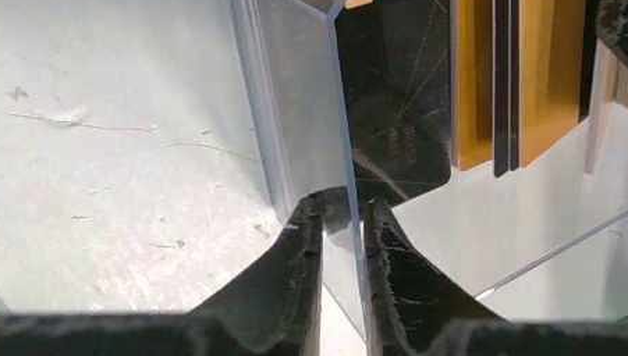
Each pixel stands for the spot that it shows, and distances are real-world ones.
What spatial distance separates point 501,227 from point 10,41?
0.200m

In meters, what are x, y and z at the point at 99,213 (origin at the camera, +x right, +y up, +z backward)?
(-0.059, -0.010, -0.171)

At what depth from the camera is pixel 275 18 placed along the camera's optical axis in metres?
0.149

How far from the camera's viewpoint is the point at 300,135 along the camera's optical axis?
16.2 centimetres

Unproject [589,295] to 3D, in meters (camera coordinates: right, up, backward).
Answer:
(0.152, -0.065, -0.325)

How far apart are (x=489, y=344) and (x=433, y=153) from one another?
0.154 metres

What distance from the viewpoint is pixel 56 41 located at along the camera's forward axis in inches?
5.71

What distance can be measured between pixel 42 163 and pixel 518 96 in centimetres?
13.9

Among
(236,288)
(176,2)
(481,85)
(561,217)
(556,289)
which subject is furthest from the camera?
(556,289)

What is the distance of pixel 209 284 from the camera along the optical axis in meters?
0.201

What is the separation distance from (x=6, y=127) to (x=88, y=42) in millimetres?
29

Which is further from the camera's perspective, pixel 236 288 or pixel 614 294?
pixel 614 294

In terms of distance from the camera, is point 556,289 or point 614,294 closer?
point 556,289

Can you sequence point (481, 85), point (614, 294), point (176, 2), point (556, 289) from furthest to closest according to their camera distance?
point (614, 294) → point (556, 289) → point (481, 85) → point (176, 2)

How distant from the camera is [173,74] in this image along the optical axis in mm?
162

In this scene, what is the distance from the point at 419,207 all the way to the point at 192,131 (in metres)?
0.097

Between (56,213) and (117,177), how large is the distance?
0.060 ft

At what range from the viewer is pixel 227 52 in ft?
0.542

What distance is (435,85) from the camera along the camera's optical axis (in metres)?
0.170

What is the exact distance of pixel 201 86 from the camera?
16.7 cm

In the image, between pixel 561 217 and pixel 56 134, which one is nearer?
pixel 56 134

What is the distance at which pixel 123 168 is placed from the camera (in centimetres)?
16.8

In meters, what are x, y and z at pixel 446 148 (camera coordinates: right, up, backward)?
(0.042, 0.009, -0.185)
